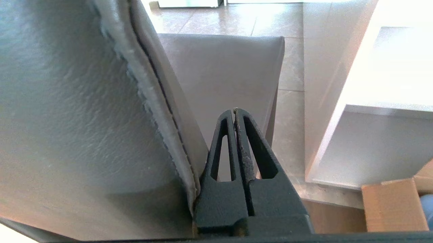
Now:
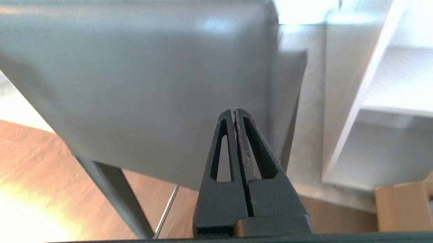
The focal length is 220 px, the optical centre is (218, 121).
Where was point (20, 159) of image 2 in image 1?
out of view
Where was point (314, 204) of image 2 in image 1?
hidden
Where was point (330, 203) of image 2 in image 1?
[315, 203]
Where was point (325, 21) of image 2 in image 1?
out of view
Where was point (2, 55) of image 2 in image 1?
out of view
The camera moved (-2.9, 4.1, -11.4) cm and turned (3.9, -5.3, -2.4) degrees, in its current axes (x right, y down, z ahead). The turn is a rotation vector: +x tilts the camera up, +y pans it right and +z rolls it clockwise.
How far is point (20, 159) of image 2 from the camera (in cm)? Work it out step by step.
In image 1: out of view, so can't triangulate
Estimated depth: about 116.5 cm
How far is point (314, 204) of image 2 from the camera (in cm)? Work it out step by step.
In image 1: hidden, so can't triangulate
Estimated depth: about 83.0 cm
